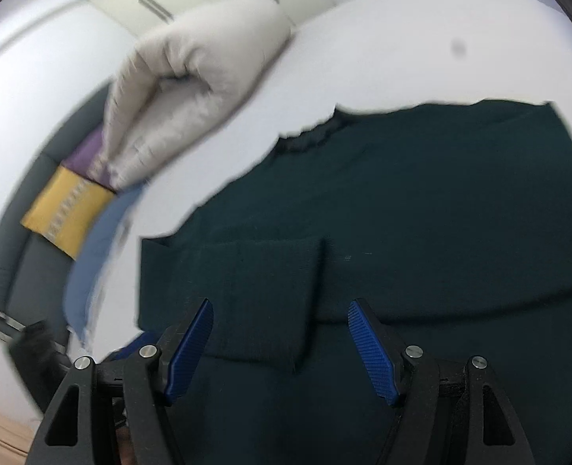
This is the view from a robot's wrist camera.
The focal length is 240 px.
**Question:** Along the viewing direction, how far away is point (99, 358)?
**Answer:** ~0.447 metres.

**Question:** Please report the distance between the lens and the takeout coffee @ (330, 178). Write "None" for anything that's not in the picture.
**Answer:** None

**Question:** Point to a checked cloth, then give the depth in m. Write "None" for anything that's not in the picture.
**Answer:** None

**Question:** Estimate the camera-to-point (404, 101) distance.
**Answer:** ~0.240 metres.

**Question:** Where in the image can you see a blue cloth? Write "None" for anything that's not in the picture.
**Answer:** (100, 254)

